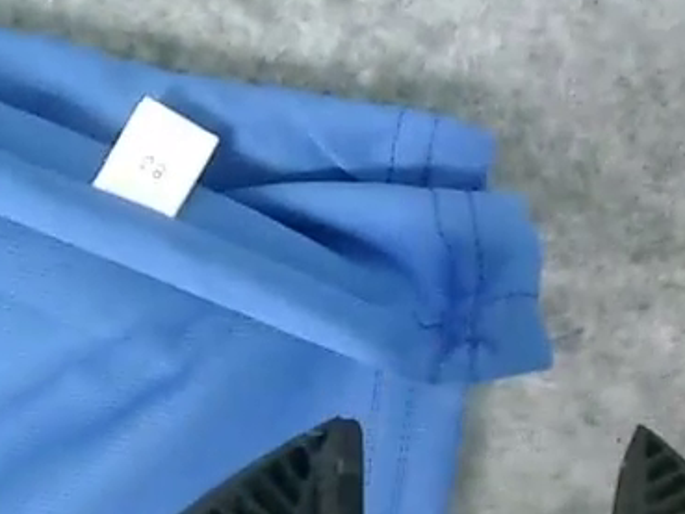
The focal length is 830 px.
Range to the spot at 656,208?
about 16.2 centimeters

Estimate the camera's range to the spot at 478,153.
about 15.8 centimeters

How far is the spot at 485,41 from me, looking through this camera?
about 15.6 centimeters

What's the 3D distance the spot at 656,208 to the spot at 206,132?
about 8.8 centimeters

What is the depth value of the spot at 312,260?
about 15.3 centimeters

